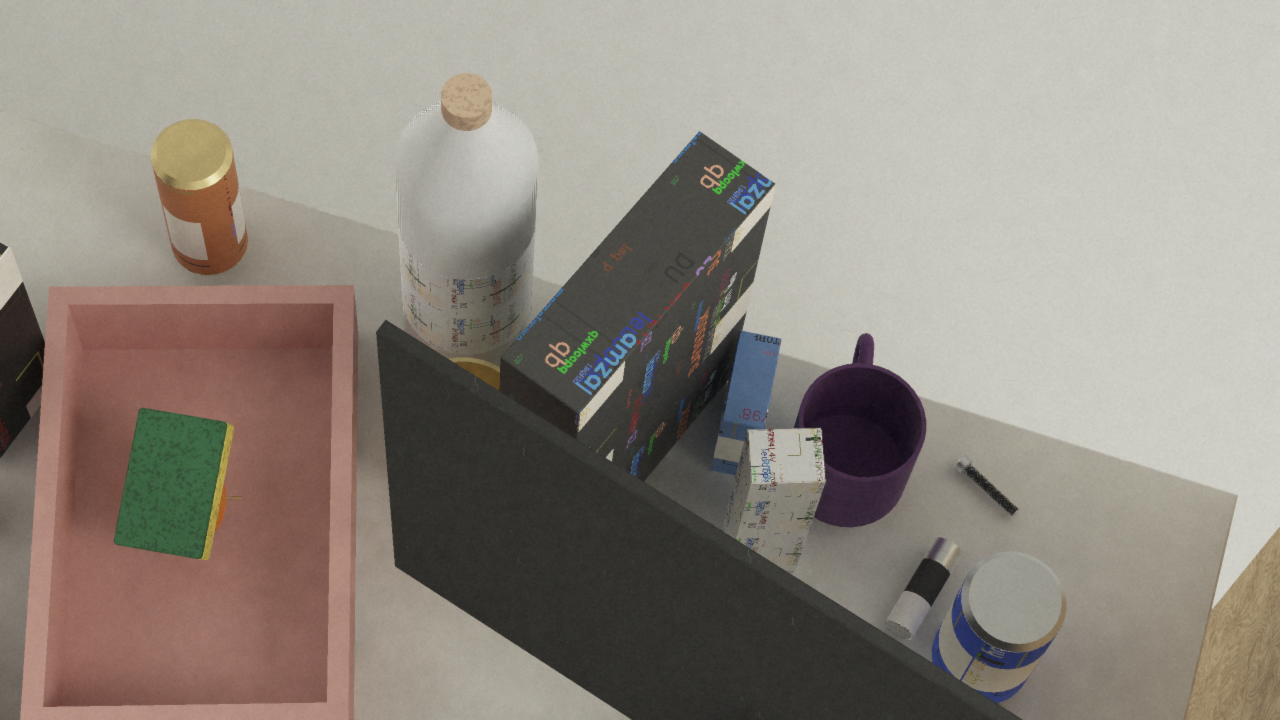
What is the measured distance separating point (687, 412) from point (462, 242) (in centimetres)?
22.9

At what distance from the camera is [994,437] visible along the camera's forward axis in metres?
1.777

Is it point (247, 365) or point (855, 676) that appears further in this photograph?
point (247, 365)

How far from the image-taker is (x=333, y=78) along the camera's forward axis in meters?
2.605

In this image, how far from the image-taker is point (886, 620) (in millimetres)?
1703

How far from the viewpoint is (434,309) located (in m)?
1.681

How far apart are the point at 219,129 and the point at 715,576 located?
1.949 feet

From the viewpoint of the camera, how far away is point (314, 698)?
1.669 metres

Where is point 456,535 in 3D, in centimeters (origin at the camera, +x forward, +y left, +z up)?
(144.4, 10.3, -9.8)

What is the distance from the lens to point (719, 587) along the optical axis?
1.264m

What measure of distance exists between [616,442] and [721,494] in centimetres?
17.5

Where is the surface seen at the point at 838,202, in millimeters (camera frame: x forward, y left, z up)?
(2582, -199, 158)

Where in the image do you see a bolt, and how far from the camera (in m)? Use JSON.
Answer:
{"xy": [985, 484], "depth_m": 1.752}

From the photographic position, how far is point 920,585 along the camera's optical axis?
1.707 m

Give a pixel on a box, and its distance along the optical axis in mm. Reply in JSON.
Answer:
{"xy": [649, 313], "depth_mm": 1487}

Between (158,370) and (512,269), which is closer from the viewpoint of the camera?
(512,269)

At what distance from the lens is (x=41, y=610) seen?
1.608 metres

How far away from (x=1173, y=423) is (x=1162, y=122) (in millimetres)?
336

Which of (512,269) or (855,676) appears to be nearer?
(855,676)
